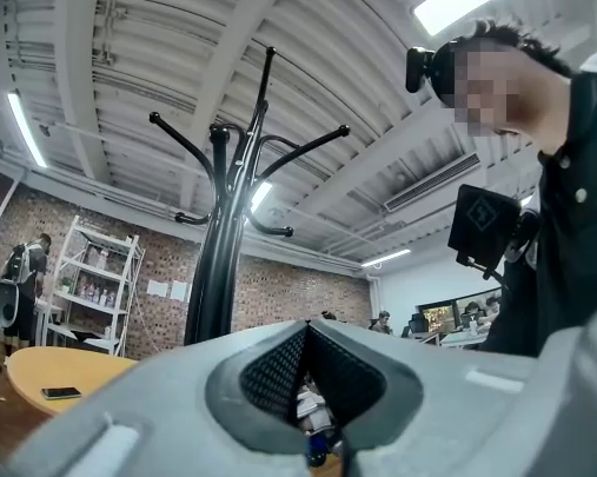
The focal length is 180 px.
Question: How far apart are the pole at pixel <221, 257> and the spot at pixel <226, 117> in real space, point to point? In meters, please.
Answer: roughly 2.05m

Question: If I'm looking through this camera, how far away is the spot at pixel <397, 297>? In meters, please.
Answer: roughly 4.42m

Question: Which is the closer of the two, the pole at pixel <221, 257> or the spot at pixel <264, 133>?
Answer: the pole at pixel <221, 257>

Question: Where along the depth axis is the spot at pixel <398, 199>, counting from the camera? In meters, please.
Answer: roughly 2.33m

Question: what's the real distance the spot at pixel <264, 133> to the spot at pixel <165, 262>
In meters, please.
Answer: roughly 2.55m

